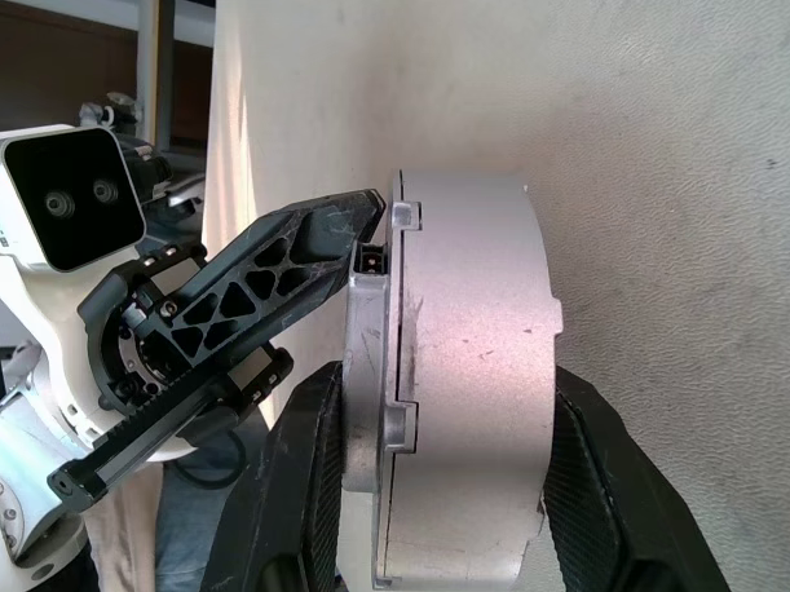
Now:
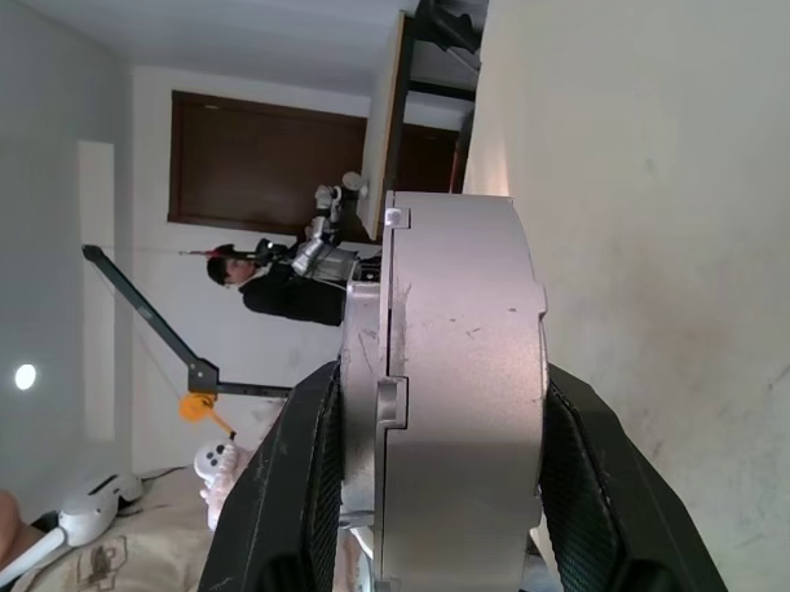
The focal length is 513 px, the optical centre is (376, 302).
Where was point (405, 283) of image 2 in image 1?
moved
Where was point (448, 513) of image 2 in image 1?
moved
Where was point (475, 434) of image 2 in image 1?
moved
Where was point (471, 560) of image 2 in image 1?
moved
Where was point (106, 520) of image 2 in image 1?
out of view
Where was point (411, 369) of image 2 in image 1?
moved
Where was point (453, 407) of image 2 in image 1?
moved
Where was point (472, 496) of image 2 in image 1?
moved
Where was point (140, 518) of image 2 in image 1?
out of view
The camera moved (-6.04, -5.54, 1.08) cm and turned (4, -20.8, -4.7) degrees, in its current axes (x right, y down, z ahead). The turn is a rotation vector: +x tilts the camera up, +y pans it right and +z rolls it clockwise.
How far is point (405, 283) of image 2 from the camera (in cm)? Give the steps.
Same point in image 1: it moved, so can't triangulate
Depth: about 8.5 cm
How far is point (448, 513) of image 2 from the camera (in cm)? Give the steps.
Same point in image 1: it moved, so can't triangulate
Depth: about 8.0 cm
